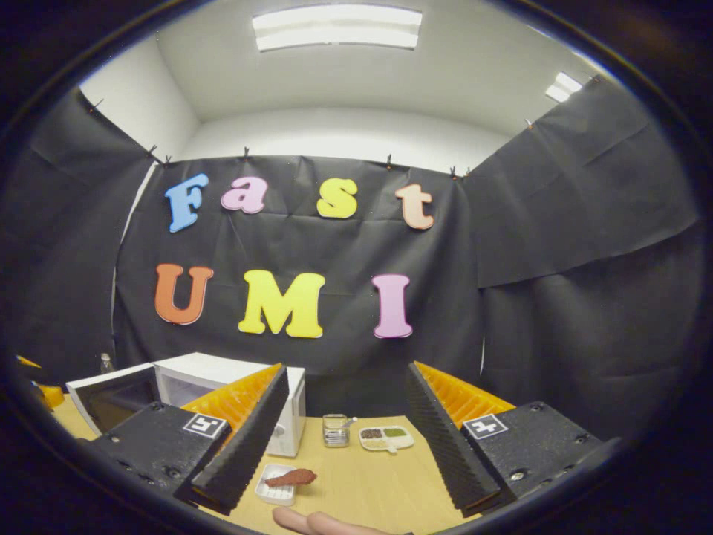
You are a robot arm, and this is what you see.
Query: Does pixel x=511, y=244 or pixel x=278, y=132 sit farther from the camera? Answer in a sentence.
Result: That's pixel x=278, y=132.
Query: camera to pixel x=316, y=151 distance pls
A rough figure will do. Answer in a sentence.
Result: The depth is 52 in.
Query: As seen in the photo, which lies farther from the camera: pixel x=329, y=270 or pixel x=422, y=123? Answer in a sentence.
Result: Pixel x=422, y=123, it's more distant.
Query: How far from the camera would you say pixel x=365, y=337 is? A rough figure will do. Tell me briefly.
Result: Close to 37 in.
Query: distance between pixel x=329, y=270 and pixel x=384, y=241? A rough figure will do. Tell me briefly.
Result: roughly 11 in
